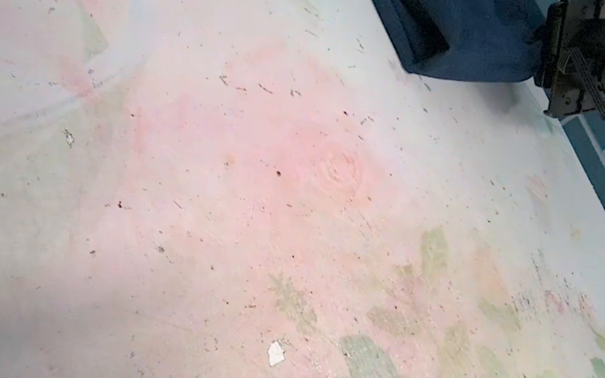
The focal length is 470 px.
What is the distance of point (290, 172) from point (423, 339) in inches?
5.11

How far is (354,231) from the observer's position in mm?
301

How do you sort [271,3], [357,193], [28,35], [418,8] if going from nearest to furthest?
[28,35], [357,193], [271,3], [418,8]

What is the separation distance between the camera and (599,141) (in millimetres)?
661

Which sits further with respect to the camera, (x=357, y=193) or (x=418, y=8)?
(x=418, y=8)

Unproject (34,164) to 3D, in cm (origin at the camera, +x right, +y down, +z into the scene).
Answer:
(-11.3, -0.8, 20.1)

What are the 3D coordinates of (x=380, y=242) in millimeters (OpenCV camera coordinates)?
(50, 35, 310)

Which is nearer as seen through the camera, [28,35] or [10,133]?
[10,133]

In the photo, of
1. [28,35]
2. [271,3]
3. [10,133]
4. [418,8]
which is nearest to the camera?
[10,133]

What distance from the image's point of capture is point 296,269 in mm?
258

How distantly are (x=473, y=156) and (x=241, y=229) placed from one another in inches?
10.68

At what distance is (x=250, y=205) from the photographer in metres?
0.26

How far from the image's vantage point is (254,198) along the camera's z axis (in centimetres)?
26.4

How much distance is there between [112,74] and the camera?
0.25 m

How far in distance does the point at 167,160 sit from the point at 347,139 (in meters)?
0.14

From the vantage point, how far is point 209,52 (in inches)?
11.65

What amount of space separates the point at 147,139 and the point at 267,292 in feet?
0.31

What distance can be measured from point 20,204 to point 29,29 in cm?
8.5

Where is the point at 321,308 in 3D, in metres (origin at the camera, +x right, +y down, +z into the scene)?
(0.010, 0.064, 0.256)

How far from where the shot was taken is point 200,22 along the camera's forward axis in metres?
0.30

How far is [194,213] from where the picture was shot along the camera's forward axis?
23.6 centimetres

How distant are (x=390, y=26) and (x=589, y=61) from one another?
171mm
